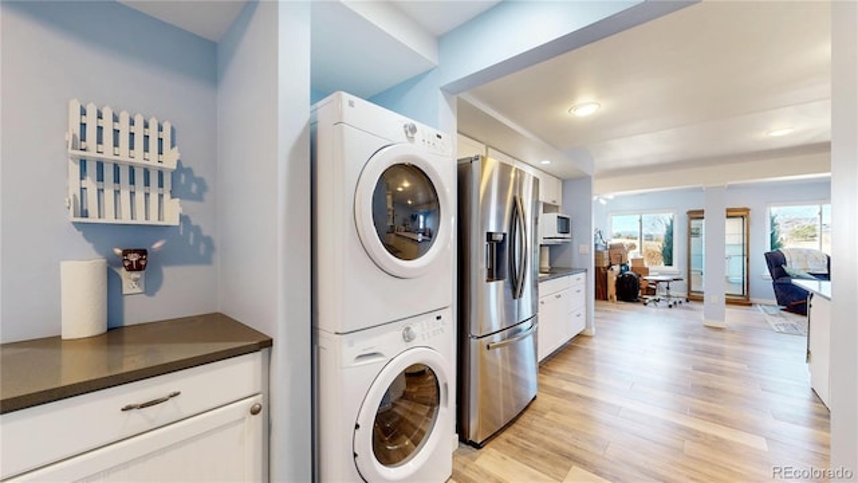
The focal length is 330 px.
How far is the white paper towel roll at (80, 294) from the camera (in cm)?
118.7
